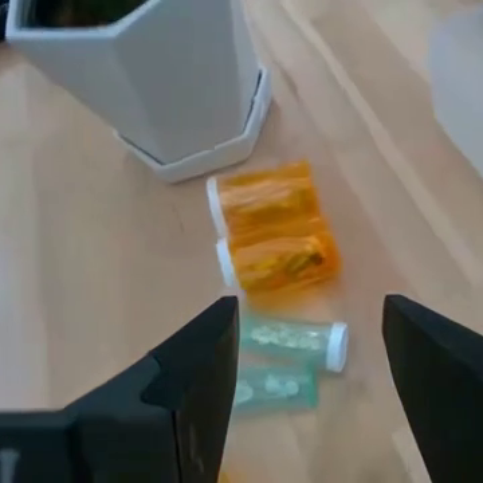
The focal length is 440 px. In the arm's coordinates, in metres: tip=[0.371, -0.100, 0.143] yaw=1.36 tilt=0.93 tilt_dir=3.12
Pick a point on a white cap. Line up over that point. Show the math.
White cap: pixel (337, 341)
Spot straight below the gripper: (361, 414)
Error right in the image ~ -0.010 m
Error up in the image ~ 0.036 m
Image right, in the arm's axes = (cos(yaw), sin(yaw)) = (cos(1.36), sin(1.36)) = (0.209, 0.978)
Image up, in the arm's axes = (-sin(yaw), cos(yaw)) = (-0.978, 0.209)
Move = error right * image right + error up * image up = -0.010 * (0.209, 0.978) + 0.036 * (-0.978, 0.209) = (-0.037, -0.002) m
Target = tip + move = (0.371, -0.100) + (-0.037, -0.002) = (0.334, -0.102) m
Length of the move = sqrt((-0.037)**2 + (-0.002)**2) = 0.037 m
Lined up already (within 0.02 m)? 0.037 >= 0.02, so no
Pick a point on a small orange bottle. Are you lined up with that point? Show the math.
Small orange bottle: pixel (262, 199)
Spot straight below the gripper: (361, 414)
Error right in the image ~ -0.047 m
Error up in the image ~ 0.120 m
Image right, in the arm's axes = (cos(yaw), sin(yaw)) = (cos(1.36), sin(1.36)) = (0.209, 0.978)
Image up, in the arm's axes = (-sin(yaw), cos(yaw)) = (-0.978, 0.209)
Move = error right * image right + error up * image up = -0.047 * (0.209, 0.978) + 0.120 * (-0.978, 0.209) = (-0.127, -0.021) m
Target = tip + move = (0.371, -0.100) + (-0.127, -0.021) = (0.244, -0.121) m
Length of the move = sqrt((-0.127)**2 + (-0.021)**2) = 0.129 m
Lined up (within 0.02 m)? 0.129 >= 0.02, so no
